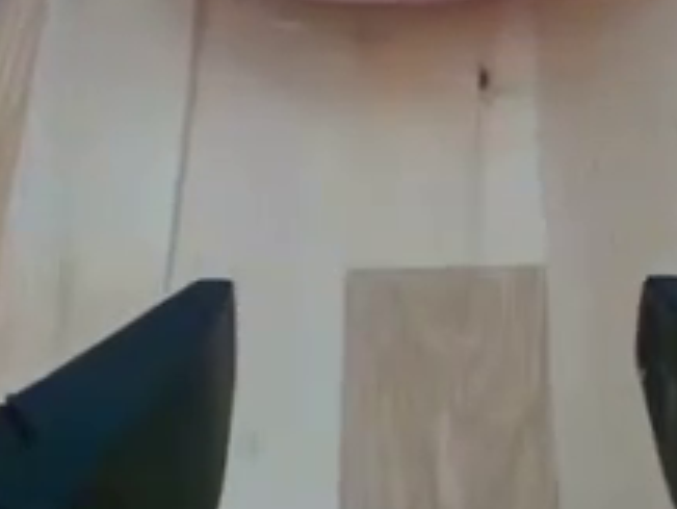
Measured in 3D, the distance from point (313,438) to point (432,135) is 7.8cm.
When point (226,341) and point (616,313) are compared by camera distance, the farther is point (616,313).
The depth of point (335,54) is 26.1cm.
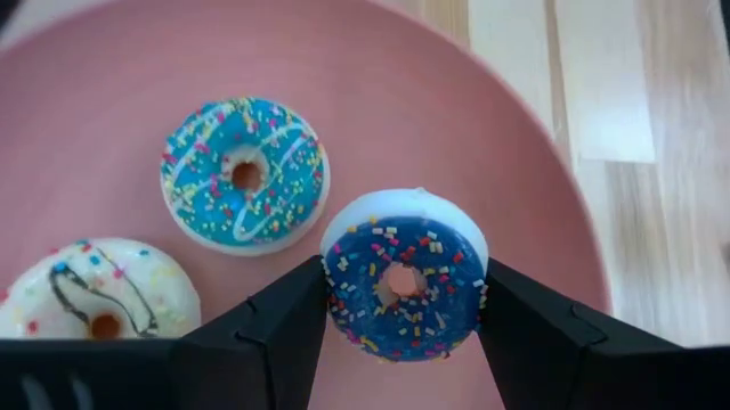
Measured in 3D, the distance from point (534,29) to point (248,385) is 19.1cm.
When point (167,380) and point (259,336) are compared by camera distance, the farther is point (259,336).
The depth of point (74,394) is 3.6cm.
